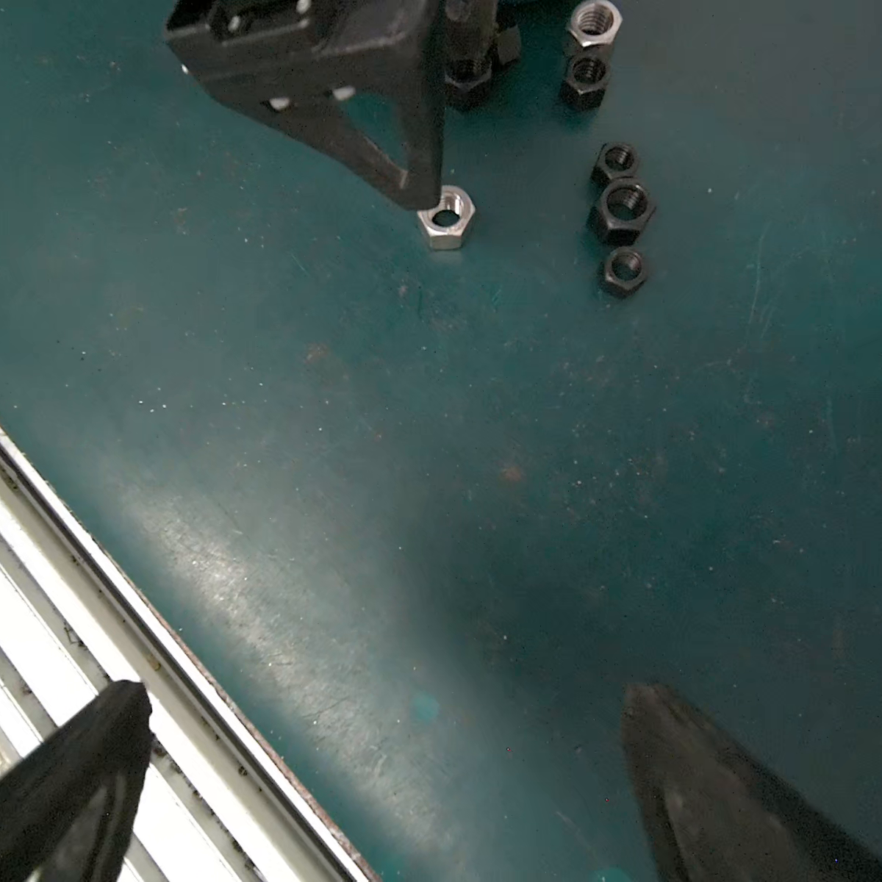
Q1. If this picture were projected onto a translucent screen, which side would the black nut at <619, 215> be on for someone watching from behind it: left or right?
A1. Left.

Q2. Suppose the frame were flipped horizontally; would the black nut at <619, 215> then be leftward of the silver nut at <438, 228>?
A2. Yes.

